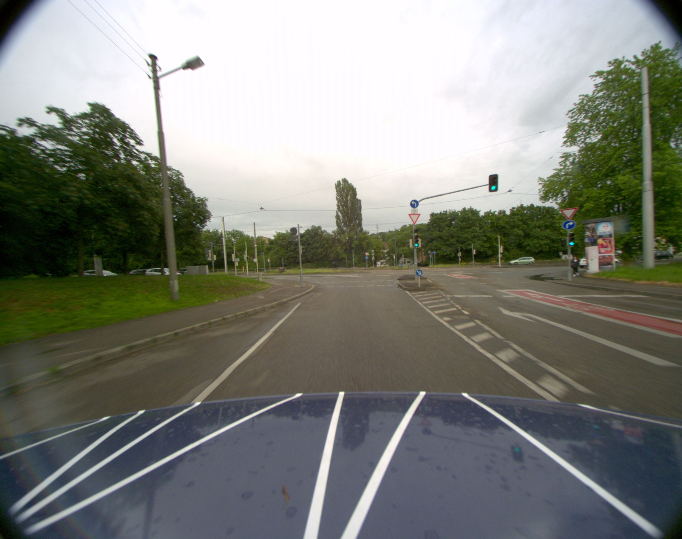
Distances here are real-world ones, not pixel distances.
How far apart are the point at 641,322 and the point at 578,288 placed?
905 cm

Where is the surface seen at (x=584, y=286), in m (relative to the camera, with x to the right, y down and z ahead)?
(13.04, 0.78, 12.89)

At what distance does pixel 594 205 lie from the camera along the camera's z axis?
19.5 m

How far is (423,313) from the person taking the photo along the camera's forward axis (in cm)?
797

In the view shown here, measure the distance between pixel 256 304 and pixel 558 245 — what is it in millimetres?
65679

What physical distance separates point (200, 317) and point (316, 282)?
49.4 ft

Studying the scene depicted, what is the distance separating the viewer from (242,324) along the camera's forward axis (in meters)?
7.33

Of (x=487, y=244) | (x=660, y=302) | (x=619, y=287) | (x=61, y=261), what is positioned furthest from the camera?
(x=487, y=244)

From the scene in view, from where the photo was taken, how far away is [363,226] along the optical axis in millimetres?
66581

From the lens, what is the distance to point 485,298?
10.9m

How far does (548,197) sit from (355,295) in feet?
86.2

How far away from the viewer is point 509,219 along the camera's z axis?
55.6 metres

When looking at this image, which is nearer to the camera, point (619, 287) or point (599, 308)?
point (599, 308)

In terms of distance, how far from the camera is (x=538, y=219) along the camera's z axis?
55.1m

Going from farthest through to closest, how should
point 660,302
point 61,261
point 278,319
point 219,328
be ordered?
point 61,261 > point 660,302 > point 278,319 > point 219,328

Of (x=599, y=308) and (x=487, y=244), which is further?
(x=487, y=244)

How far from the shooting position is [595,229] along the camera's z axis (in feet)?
55.8

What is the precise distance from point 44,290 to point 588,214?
3549cm

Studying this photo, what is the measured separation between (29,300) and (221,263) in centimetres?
5818

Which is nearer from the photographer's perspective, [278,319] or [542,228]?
[278,319]

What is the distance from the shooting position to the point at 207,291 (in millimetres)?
12266

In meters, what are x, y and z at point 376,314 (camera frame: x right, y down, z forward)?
(1.15, 1.43, 8.20)

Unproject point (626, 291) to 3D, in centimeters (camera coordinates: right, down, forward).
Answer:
(1255, 84, 1058)
